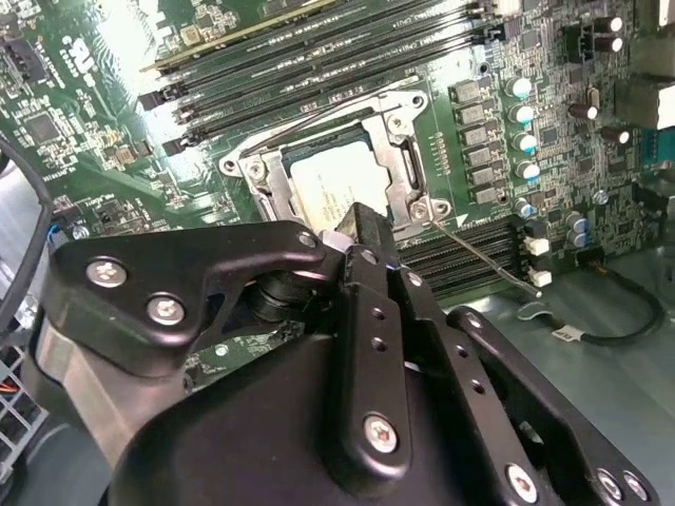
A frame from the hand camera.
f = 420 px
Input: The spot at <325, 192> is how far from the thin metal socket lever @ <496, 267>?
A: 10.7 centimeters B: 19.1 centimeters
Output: A
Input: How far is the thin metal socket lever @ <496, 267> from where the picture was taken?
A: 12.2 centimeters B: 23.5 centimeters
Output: B
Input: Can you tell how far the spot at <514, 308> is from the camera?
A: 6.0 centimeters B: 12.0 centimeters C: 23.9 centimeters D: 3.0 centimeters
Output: C
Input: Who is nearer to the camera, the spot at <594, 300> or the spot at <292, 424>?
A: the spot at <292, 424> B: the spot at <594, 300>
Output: A
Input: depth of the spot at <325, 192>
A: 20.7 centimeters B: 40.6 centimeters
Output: A
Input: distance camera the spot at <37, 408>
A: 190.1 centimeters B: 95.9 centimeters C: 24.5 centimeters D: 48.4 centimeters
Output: C
